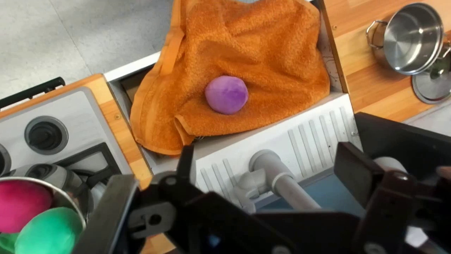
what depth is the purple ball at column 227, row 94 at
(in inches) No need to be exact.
Approximately 15 inches.
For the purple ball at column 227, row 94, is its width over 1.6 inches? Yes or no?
Yes.
